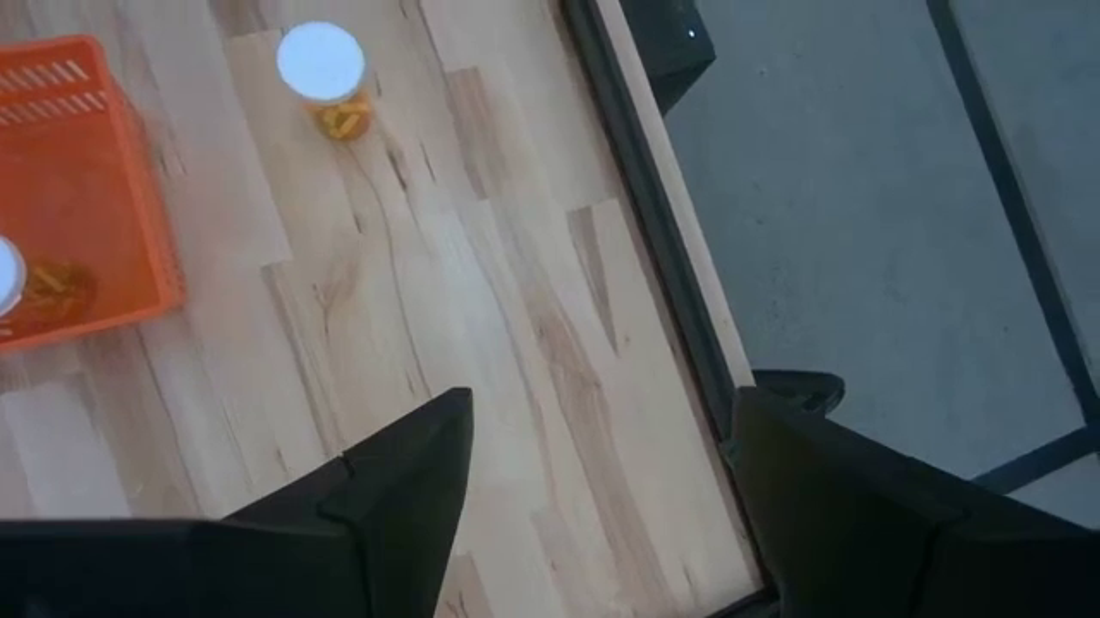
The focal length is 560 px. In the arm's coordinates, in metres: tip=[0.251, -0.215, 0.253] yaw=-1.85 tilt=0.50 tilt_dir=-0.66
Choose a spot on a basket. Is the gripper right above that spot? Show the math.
Basket: at (81, 206)
Spot straight below the gripper: (488, 383)
Offset right in the picture ≈ -0.246 m
Offset up in the picture ≈ 0.106 m
Picture right, in the arm's axes = (cos(yaw), sin(yaw)) = (cos(-1.85), sin(-1.85)) = (-0.276, -0.961)
Picture up, in the arm's axes = (-sin(yaw), cos(yaw)) = (0.961, -0.276)
Move = offset right × picture right + offset up × picture up = -0.246 × (-0.276, -0.961) + 0.106 × (0.961, -0.276) = (0.170, 0.207) m
Goal = tip + move = (0.251, -0.215) + (0.170, 0.207) = (0.421, -0.008) m
Length of the move = √(0.170² + 0.207²) = 0.268 m
Lined up (within 0.02 m)? 0.268 ≥ 0.02, so no
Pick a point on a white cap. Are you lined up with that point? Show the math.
White cap: at (322, 59)
Spot straight below the gripper: (488, 383)
Offset right in the picture ≈ -0.099 m
Offset up in the picture ≈ 0.177 m
Picture right, in the arm's axes = (cos(yaw), sin(yaw)) = (cos(-1.85), sin(-1.85)) = (-0.276, -0.961)
Picture up, in the arm's axes = (-sin(yaw), cos(yaw)) = (0.961, -0.276)
Move = offset right × picture right + offset up × picture up = -0.099 × (-0.276, -0.961) + 0.177 × (0.961, -0.276) = (0.197, 0.046) m
Goal = tip + move = (0.251, -0.215) + (0.197, 0.046) = (0.448, -0.169) m
Length of the move = √(0.197² + 0.046²) = 0.202 m
Lined up (within 0.02 m)? 0.202 ≥ 0.02, so no
